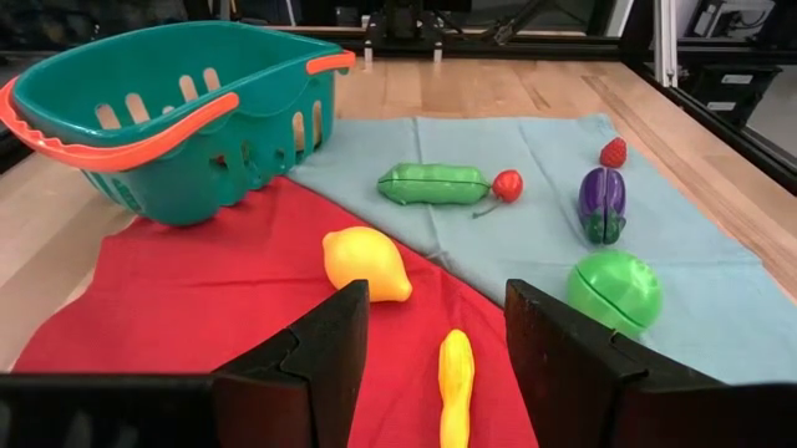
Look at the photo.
In this wrist-cam shot, is the strawberry at x=615, y=149 on the left or the right side of the fingers? Tell me briefly.
I'd say right.
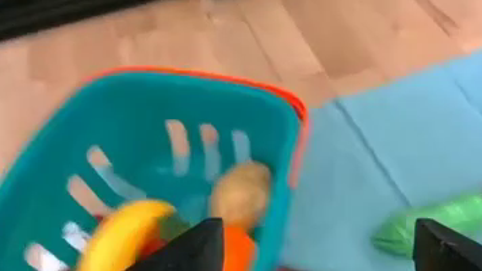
In this wrist-cam shot, is the banana at x=142, y=222 on the left or the right side of the fingers? Tell me briefly.
I'd say left.
